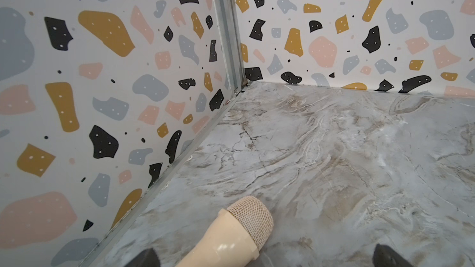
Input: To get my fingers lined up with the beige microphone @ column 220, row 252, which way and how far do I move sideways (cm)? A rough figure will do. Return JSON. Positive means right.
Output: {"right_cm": -4}
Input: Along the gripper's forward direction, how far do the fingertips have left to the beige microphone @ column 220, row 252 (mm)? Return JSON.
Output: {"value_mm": 49}
